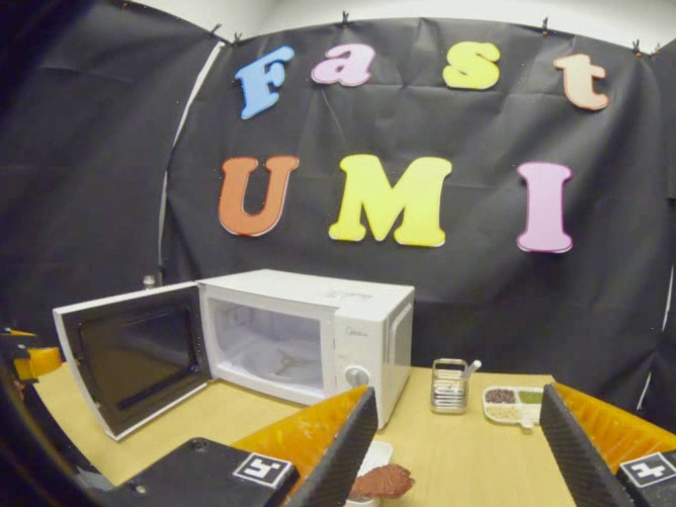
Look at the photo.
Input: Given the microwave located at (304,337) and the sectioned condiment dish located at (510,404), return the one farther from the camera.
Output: The microwave.
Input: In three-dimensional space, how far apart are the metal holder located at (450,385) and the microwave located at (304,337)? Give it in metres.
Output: 0.42 metres.
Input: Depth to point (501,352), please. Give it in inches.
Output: 32 inches.
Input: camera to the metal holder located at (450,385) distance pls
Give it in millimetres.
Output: 619 millimetres.
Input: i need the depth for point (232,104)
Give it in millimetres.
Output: 1054 millimetres.
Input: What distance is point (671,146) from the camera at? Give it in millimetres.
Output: 538 millimetres.
